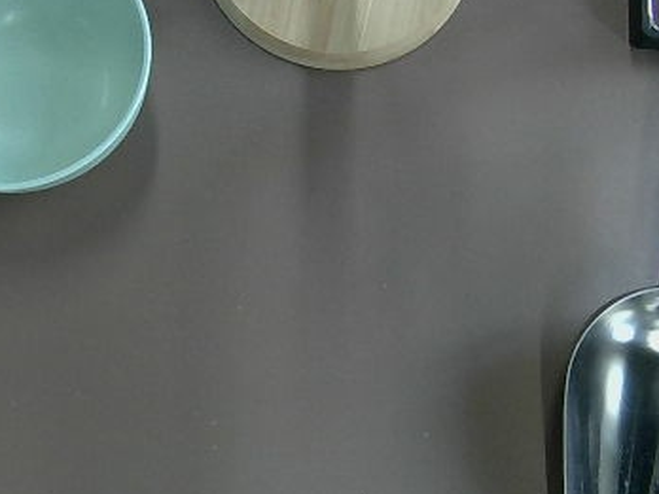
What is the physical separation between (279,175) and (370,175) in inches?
1.89

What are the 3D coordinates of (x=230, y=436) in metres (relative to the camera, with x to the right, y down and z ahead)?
(-0.050, 0.094, 0.435)

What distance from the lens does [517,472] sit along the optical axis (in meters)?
0.438

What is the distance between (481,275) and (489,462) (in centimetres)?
9.4

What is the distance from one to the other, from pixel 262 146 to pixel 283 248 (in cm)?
5.6

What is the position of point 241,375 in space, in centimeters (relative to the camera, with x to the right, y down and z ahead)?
(-4.4, 6.5, 44.1)

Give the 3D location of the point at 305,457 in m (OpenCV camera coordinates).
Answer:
(-0.012, 0.104, 0.435)

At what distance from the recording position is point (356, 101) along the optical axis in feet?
1.538

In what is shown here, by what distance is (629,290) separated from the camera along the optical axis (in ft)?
1.497

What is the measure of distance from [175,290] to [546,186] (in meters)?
0.202

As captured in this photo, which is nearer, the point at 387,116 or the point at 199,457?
the point at 199,457

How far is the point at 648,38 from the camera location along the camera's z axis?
0.471 metres

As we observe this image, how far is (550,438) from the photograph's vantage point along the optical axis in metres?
0.441

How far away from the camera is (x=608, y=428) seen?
42.1 cm

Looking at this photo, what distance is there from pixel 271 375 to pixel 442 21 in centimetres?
20.9

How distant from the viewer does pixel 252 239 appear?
17.83 inches

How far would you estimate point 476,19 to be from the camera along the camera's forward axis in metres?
0.480

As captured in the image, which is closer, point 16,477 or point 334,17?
point 16,477

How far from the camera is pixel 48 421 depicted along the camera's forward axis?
0.432m

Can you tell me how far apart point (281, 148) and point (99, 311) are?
126 mm
